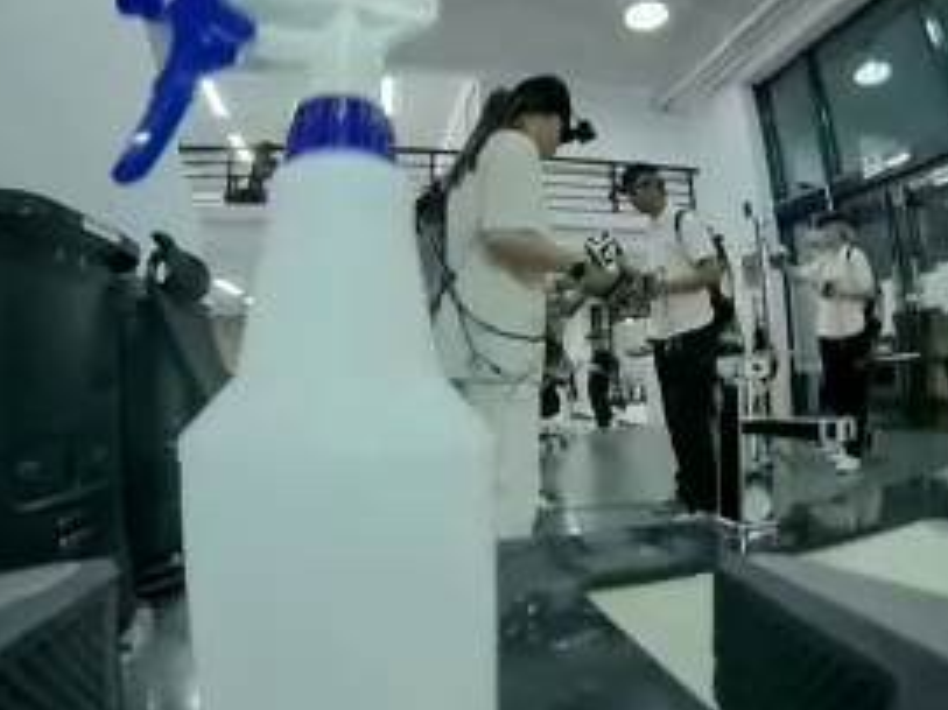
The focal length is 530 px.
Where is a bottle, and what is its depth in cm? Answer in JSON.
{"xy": [337, 550], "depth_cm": 10.2}
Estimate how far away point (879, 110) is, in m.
4.14
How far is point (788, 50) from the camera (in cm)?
486.8
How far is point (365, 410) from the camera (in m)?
0.11
